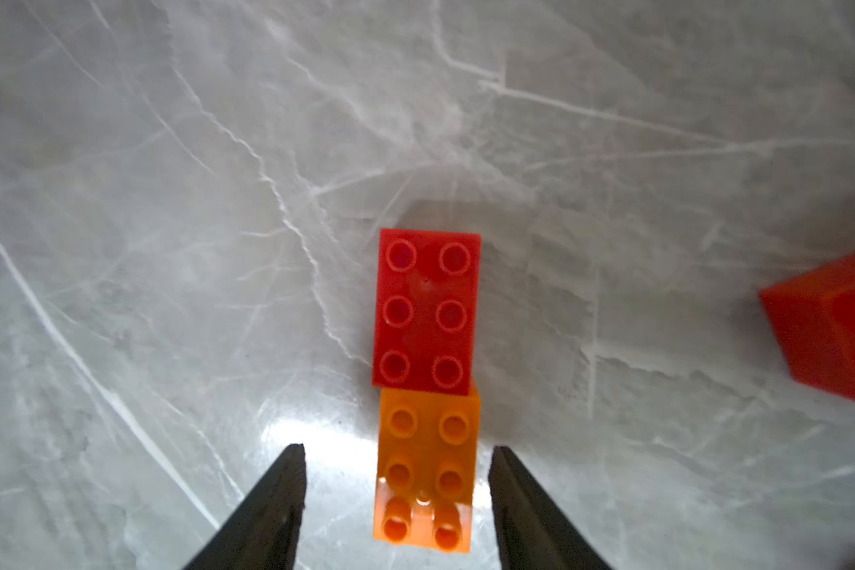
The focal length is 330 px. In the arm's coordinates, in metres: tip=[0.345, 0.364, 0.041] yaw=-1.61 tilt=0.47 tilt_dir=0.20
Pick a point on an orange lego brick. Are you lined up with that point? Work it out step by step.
Orange lego brick: at (427, 439)
Where the gripper would land: (402, 446)
Gap right in the image ≈ 0.008 m
Gap up in the image ≈ 0.002 m
Image right, in the arm's axes = (cos(yaw), sin(yaw)) = (cos(-1.61), sin(-1.61)) = (-0.039, -0.999)
Image up, in the arm's axes = (-sin(yaw), cos(yaw)) = (0.999, -0.039)
Move = gap right × image right + gap up × image up = 0.008 × (-0.039, -0.999) + 0.002 × (0.999, -0.039) = (0.002, -0.008) m
Goal = tip + move = (0.345, 0.364) + (0.002, -0.008) = (0.347, 0.356) m
Distance to move = √(0.002² + (-0.008)²) = 0.008 m
Lined up (within 0.02 m)? 0.008 < 0.02, so yes
